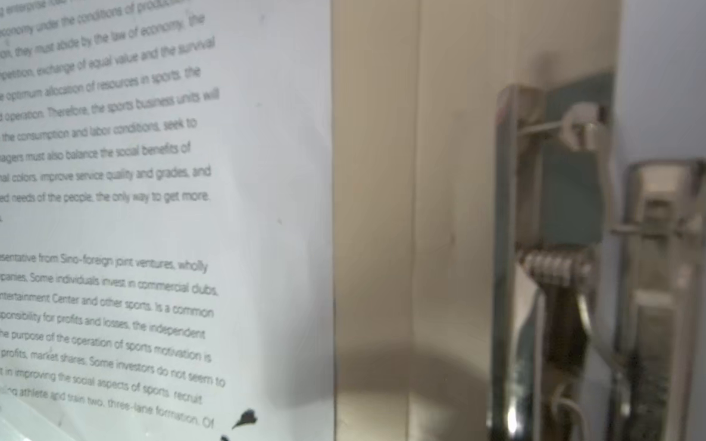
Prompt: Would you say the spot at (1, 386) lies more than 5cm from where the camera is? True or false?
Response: True

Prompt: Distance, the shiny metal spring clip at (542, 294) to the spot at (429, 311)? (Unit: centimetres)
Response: 2.7cm

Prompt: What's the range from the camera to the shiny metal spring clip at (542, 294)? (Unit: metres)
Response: 0.084m

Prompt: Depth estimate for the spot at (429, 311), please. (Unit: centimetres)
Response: 10.1cm

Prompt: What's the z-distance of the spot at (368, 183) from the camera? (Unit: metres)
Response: 0.105m

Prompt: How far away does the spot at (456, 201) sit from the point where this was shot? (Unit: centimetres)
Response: 9.6cm

